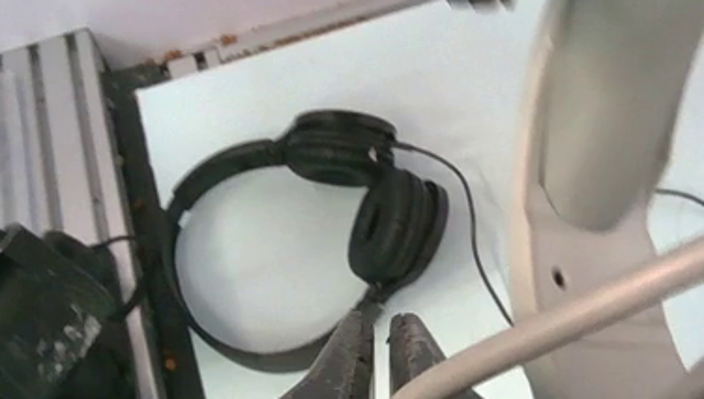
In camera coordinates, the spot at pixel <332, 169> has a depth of 19.7 inches.
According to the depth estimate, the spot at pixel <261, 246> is 20.5 inches from the camera.
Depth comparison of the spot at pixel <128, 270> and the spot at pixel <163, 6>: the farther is the spot at pixel <163, 6>.
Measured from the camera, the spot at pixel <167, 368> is 19.5 inches away.
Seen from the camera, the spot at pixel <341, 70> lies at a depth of 23.6 inches.
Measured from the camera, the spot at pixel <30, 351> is 14.2 inches away.
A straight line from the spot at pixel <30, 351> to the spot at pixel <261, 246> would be 7.3 inches long.
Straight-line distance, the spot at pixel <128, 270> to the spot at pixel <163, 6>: 9.7 inches.
